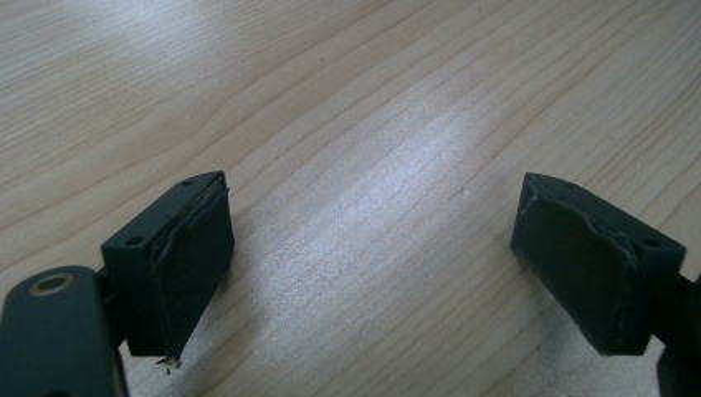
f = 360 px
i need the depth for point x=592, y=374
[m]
Looks like 0.090 metres.
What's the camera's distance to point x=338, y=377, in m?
0.089 metres or so.
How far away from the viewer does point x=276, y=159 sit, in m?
It's roughly 0.115 metres from the lens.
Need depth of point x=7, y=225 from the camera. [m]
It's 0.104 metres away.
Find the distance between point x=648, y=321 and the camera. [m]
That's 0.057 metres.
